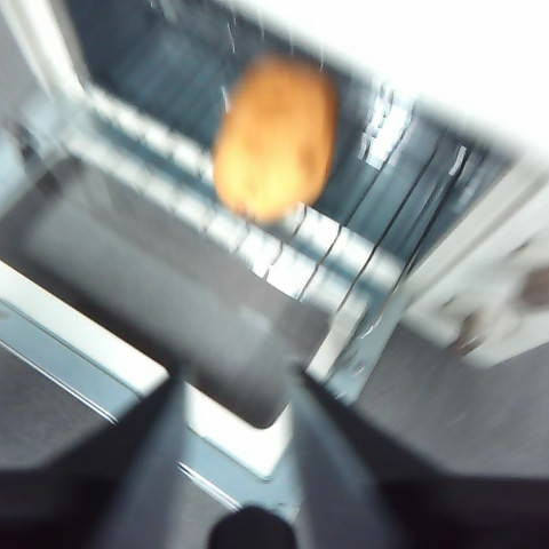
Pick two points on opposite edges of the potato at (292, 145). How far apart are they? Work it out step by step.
Actual span ≈ 6.5 cm
Opposite edges: (219, 126), (333, 156)
Span in the image = √((333 − 219)² + (156 − 126)²) = 118 px
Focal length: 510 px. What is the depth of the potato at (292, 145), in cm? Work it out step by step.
Distance from the camera = focal length × actual span ÷ span in the image = 510 × 6.5 ÷ 118 = 28.1 cm
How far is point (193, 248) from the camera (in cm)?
37.1
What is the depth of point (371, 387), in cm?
34.5
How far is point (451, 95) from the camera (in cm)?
18.2
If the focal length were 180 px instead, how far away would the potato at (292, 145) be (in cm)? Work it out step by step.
Distance from the camera = focal length × actual span ÷ span in the image = 180 × 6.5 ÷ 118 = 9.9 cm
